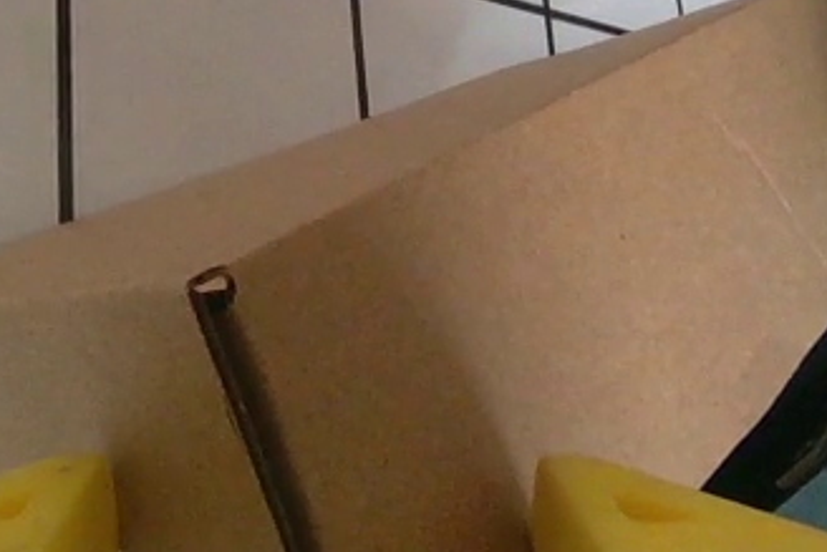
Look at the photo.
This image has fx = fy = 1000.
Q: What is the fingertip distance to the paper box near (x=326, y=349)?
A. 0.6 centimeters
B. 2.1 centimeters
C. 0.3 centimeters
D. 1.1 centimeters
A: B
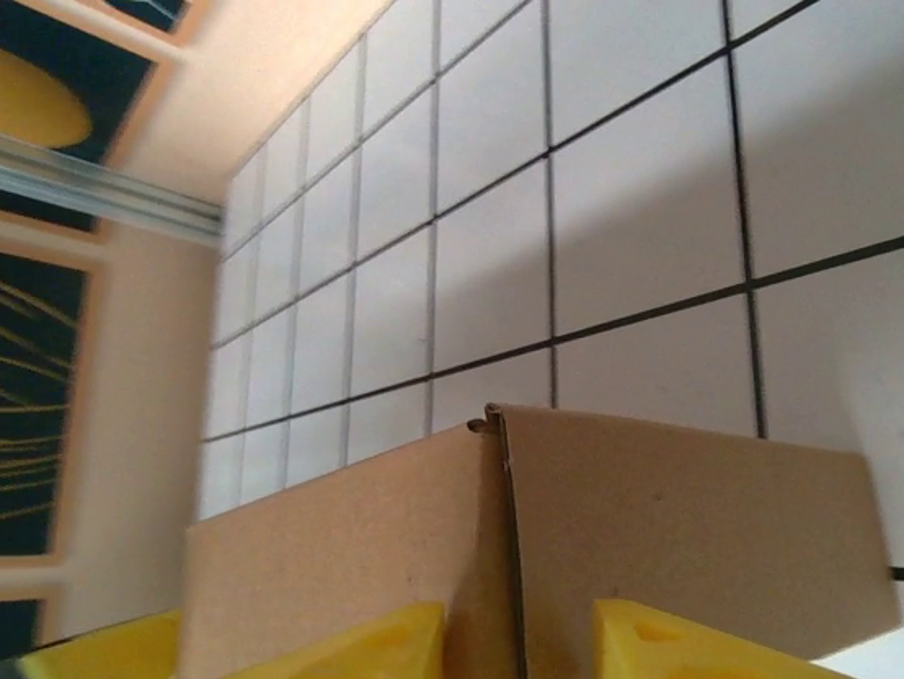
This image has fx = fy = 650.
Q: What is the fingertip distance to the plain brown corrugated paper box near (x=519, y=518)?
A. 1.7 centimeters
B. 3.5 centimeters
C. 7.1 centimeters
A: A
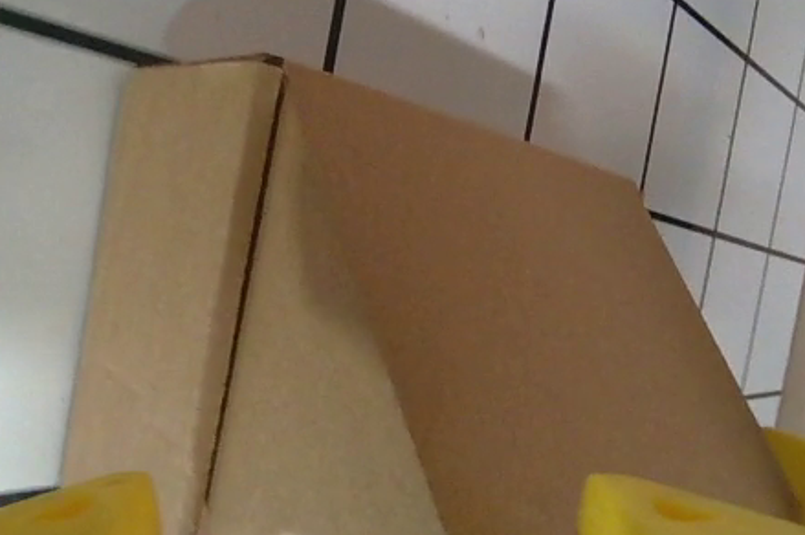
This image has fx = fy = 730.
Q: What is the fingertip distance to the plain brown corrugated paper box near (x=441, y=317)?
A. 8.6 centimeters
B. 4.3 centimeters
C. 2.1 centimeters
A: B
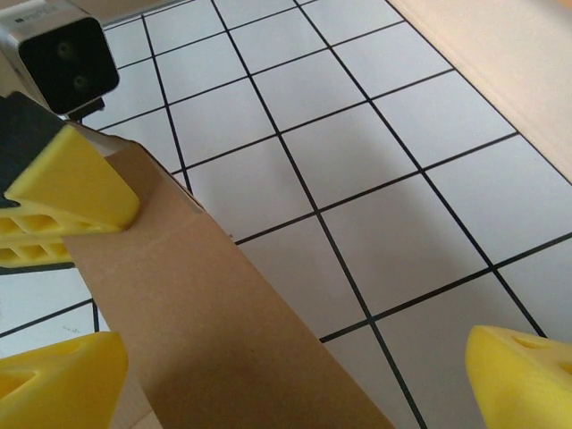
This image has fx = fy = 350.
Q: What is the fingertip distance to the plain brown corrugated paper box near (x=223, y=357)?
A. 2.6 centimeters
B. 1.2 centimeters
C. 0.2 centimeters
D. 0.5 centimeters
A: A
